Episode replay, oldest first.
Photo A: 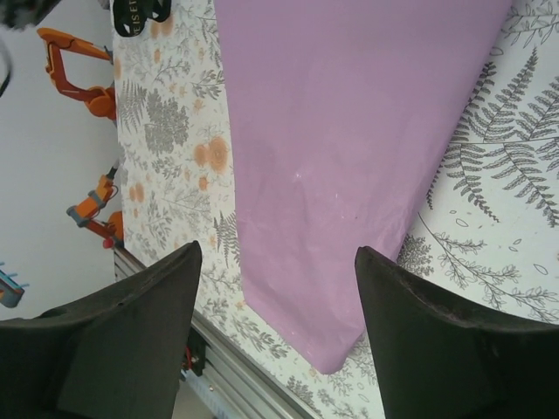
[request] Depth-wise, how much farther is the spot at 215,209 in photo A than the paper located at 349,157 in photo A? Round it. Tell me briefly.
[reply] Roughly 19 centimeters.
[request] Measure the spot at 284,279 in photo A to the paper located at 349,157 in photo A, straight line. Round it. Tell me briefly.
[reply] It's about 13 centimeters.
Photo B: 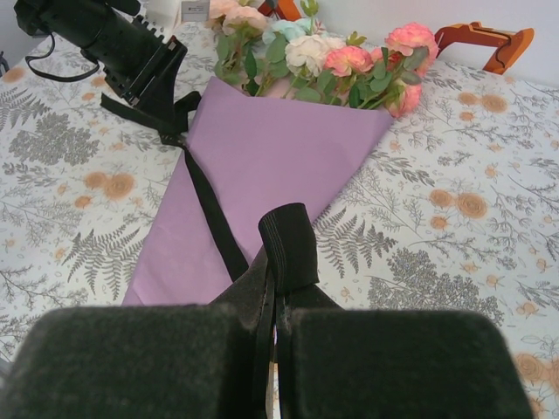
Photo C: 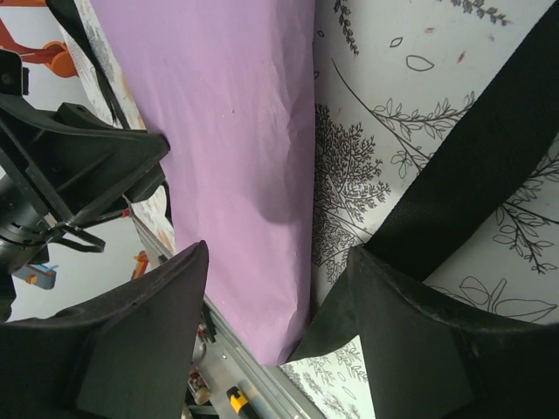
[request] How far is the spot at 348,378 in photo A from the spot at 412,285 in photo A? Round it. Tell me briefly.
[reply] Best guess: 27 centimeters.
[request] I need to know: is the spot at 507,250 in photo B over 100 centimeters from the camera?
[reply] No
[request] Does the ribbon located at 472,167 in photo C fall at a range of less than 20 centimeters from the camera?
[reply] Yes
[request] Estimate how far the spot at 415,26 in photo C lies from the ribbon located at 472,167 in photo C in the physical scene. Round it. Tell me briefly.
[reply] The distance is about 4 centimeters.
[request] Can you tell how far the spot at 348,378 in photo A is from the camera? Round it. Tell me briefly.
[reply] It's about 33 centimeters away.
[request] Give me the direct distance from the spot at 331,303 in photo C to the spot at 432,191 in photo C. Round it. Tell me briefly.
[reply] It comes to 8 centimeters.
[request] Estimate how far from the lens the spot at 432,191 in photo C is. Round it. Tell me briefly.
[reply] The spot at 432,191 in photo C sits about 11 centimeters away.
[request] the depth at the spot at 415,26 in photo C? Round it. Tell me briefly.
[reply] It's about 9 centimeters away.
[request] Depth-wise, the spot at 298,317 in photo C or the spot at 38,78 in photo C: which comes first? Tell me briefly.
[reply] Should be the spot at 298,317 in photo C.
